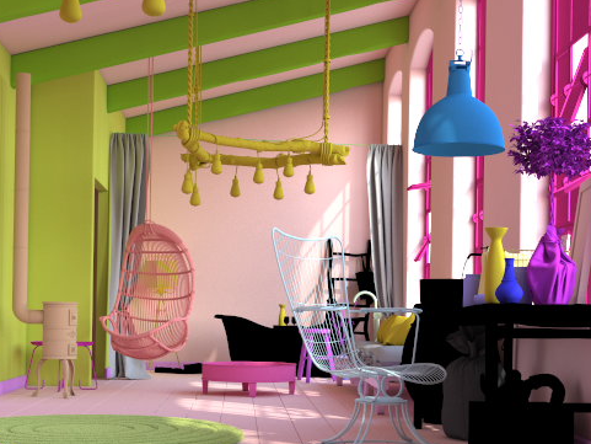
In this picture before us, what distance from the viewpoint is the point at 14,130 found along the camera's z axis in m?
10.3

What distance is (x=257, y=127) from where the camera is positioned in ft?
47.4

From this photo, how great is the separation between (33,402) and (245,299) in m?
5.66

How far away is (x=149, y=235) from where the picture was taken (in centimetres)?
1067

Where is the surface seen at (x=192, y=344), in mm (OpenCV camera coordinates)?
(-1347, 1607, 14174)

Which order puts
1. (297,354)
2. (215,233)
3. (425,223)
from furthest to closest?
1. (215,233)
2. (297,354)
3. (425,223)

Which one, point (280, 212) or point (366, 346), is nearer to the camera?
point (366, 346)

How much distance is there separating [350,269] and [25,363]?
4995mm

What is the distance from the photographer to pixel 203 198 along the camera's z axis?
47.0 feet

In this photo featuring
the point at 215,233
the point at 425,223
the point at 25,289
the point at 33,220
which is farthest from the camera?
the point at 215,233

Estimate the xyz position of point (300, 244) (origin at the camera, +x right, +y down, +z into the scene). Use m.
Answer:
(0.07, 0.30, 14.36)

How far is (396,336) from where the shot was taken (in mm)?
9484

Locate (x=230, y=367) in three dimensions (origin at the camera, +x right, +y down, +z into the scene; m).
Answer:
(-0.58, 1.30, 9.72)

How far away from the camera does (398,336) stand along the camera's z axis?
942 centimetres

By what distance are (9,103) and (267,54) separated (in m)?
3.31

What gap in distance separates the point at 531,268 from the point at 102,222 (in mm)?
7765

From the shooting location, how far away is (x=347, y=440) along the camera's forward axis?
6.33 metres

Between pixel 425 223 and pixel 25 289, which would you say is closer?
pixel 25 289

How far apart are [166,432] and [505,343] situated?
2.37 metres

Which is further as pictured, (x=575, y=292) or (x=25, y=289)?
(x=25, y=289)

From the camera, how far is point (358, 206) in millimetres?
14436

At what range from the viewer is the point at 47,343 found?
30.8ft

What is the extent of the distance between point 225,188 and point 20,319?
5264 mm
